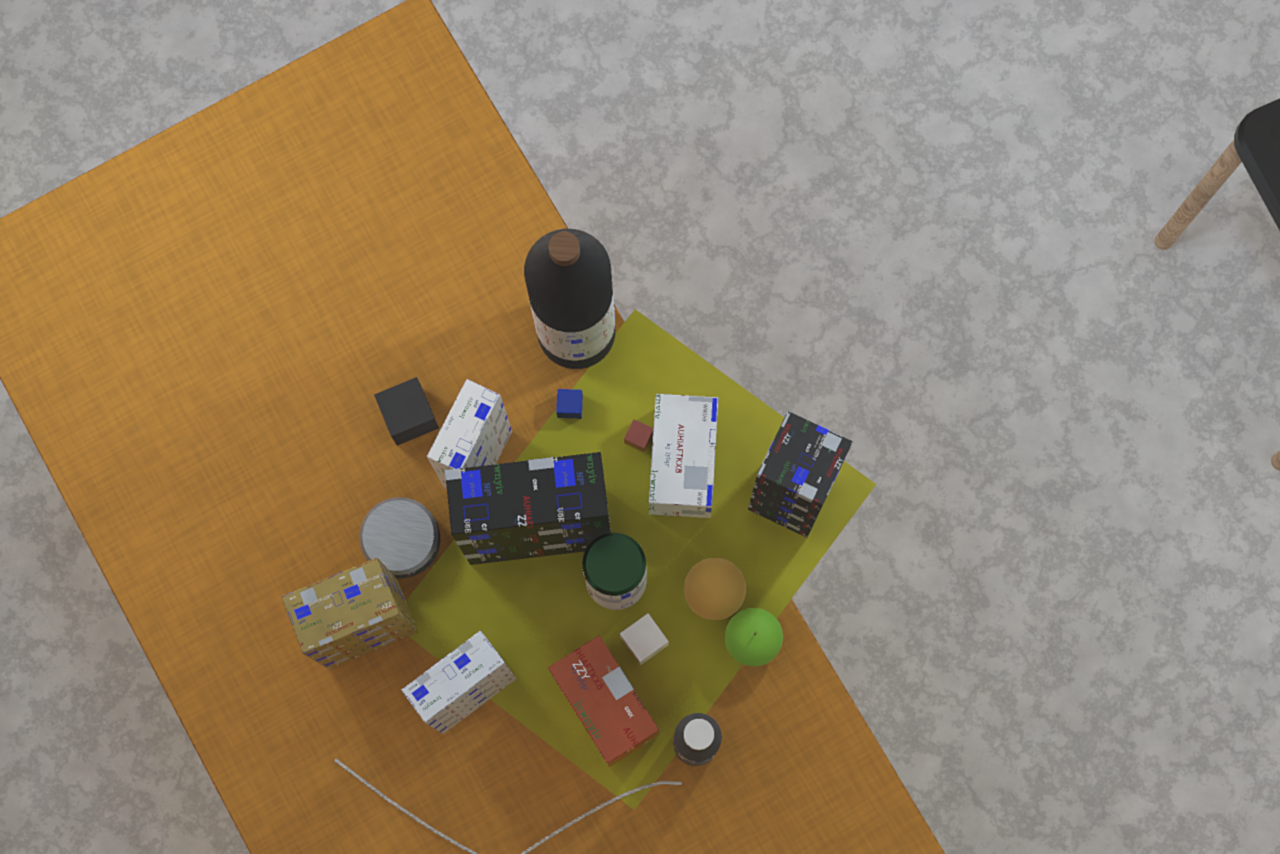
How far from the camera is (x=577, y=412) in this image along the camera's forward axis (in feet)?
7.064

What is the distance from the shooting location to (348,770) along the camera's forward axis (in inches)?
82.48

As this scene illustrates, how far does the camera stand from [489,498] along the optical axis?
1.951 m

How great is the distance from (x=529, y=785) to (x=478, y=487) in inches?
13.94

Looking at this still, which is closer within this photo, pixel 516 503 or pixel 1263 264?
pixel 516 503

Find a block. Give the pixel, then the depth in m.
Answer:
[406,411], 2.131 m

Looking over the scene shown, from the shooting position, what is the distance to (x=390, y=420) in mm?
2129

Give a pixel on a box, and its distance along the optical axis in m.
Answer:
(528, 507), 1.948 m

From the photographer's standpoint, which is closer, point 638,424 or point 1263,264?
point 638,424

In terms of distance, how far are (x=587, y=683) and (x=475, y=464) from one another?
256 millimetres

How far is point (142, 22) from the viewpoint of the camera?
122.90 inches

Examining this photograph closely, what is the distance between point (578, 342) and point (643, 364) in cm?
13.3

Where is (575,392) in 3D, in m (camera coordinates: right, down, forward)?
(-0.071, -0.038, 2.158)

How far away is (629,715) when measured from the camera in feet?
6.654

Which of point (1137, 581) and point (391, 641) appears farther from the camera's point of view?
point (1137, 581)

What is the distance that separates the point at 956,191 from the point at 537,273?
127.1cm

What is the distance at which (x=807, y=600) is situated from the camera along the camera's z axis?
2.915m

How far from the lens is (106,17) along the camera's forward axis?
10.249ft

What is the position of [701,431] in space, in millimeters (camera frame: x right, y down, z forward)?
(66, 5, 2103)
